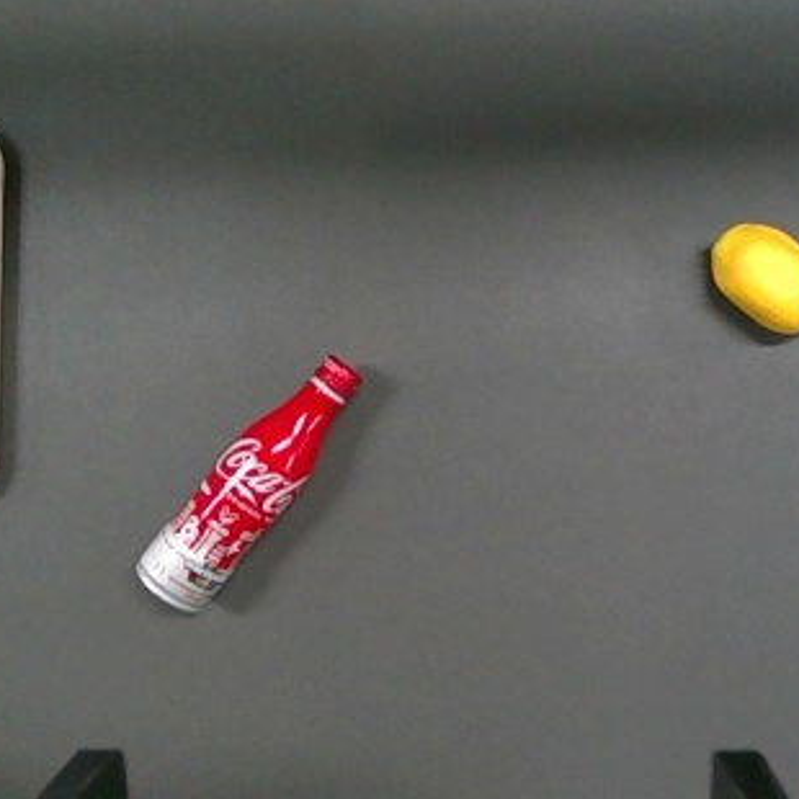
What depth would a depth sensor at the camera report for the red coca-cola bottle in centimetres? From the viewpoint of this photo, the red coca-cola bottle is 64.5 centimetres away.
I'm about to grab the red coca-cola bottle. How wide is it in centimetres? To grasp the red coca-cola bottle, the gripper must open about 5.3 centimetres.
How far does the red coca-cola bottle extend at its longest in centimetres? The length of the red coca-cola bottle is about 19.7 centimetres.
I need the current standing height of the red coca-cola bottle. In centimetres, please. As it sits, the red coca-cola bottle is 4.2 centimetres tall.
